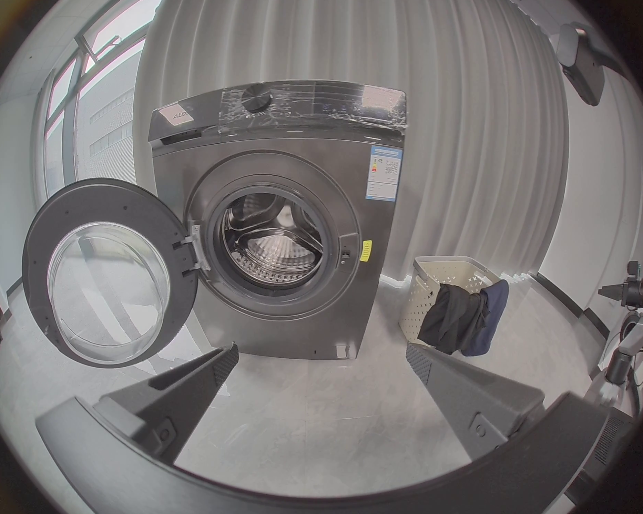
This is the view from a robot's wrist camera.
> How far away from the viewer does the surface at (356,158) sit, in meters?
0.324
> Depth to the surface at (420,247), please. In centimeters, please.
105.8
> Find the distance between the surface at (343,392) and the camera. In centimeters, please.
53.1
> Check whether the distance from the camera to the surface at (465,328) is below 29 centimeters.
no
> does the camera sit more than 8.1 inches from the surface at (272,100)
yes
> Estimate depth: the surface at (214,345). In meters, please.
0.612
